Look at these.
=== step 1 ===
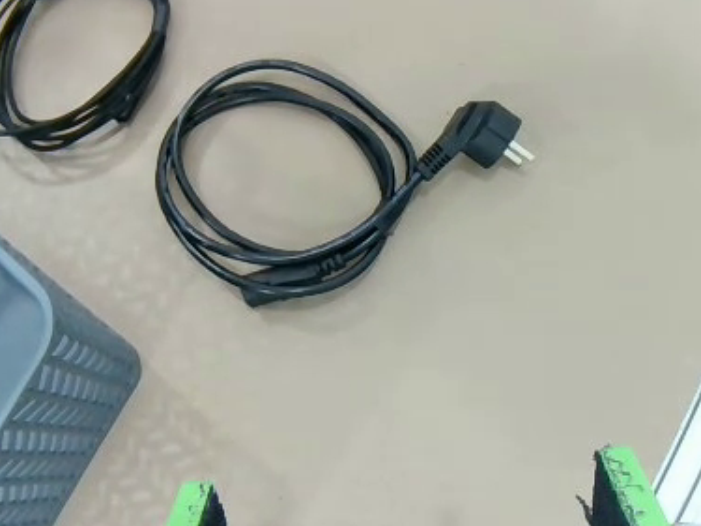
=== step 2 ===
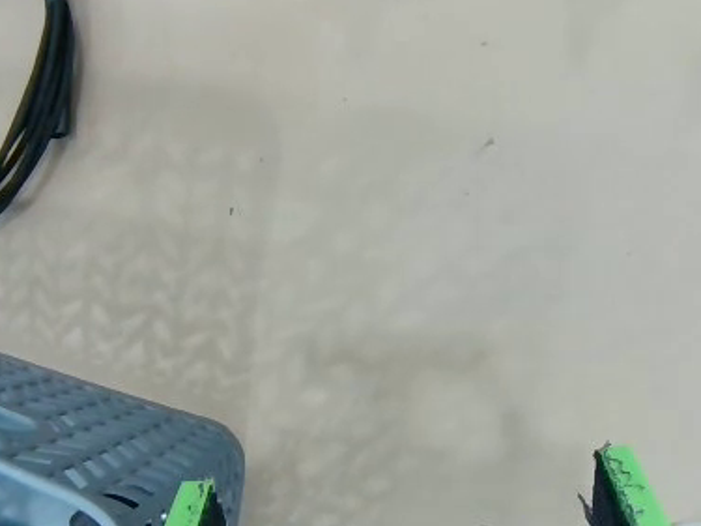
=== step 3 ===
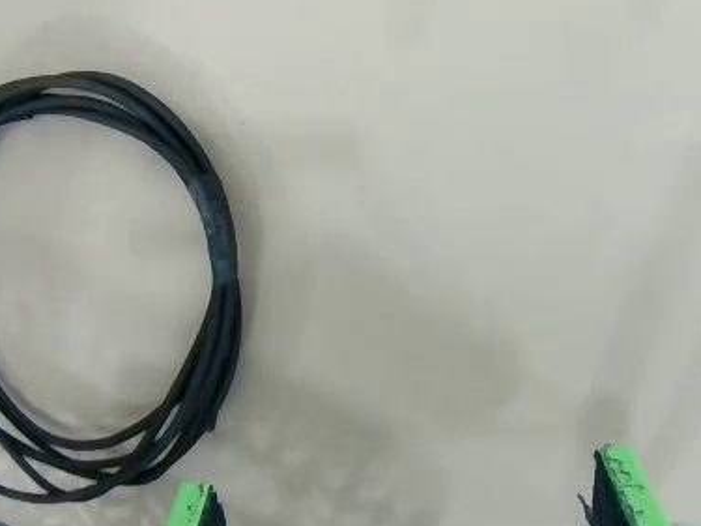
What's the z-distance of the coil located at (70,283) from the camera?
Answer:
0.27 m
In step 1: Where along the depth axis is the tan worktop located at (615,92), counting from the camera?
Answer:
0.42 m
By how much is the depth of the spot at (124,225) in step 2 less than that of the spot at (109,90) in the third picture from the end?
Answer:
0.12 m
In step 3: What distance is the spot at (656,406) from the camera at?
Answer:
0.27 m
